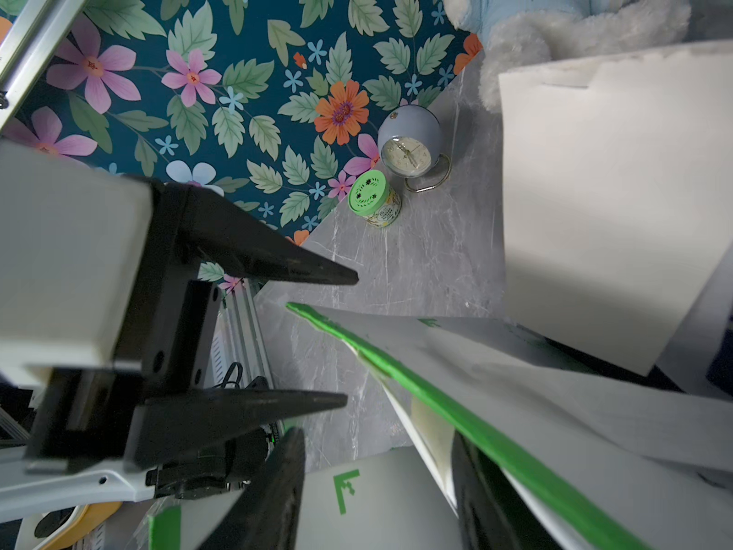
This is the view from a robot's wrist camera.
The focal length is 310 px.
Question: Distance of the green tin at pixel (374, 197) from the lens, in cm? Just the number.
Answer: 44

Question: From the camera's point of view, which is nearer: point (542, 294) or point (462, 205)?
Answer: point (542, 294)

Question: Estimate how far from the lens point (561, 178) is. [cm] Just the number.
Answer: 11

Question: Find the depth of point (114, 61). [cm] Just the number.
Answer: 38

